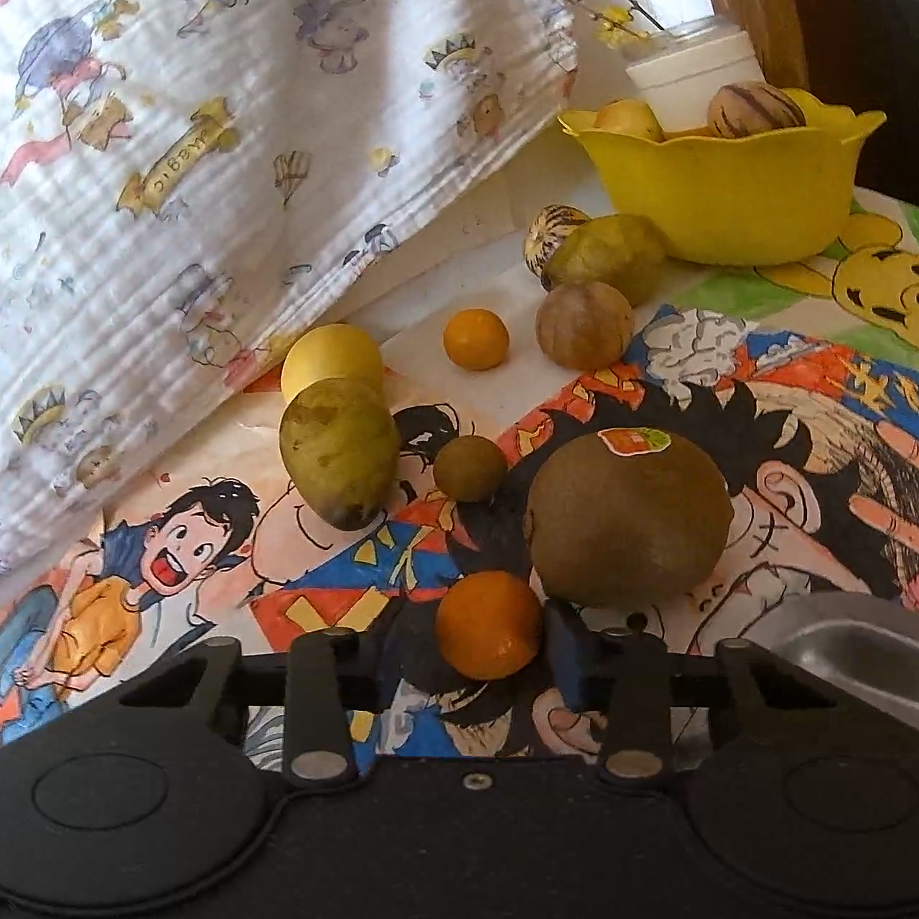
Query: If image x increased to the left instead, would the x of the brown round fruit at (584, 323) minus the x of the green mango be positive or negative?
Result: negative
Query: After exchanging the positions of the yellow lemon and the small orange fruit at (489, 622), would the camera see the small orange fruit at (489, 622) as the nearer of the two?
Result: no
Query: Which way would a fan aimed from the yellow lemon at the brown round fruit at (584, 323) push the air, right or left as seen by the camera?
Result: right
Query: Which horizontal direction in the image must a gripper holding the striped fruit at (756, 109) go to deliver it to the green mango, right or left?
Result: left
Query: With 12 o'clock as straight ahead, which is closer to the direction of the striped fruit at (756, 109) for a viewer at the camera looking where it looks: 9 o'clock or 3 o'clock?
Result: 3 o'clock
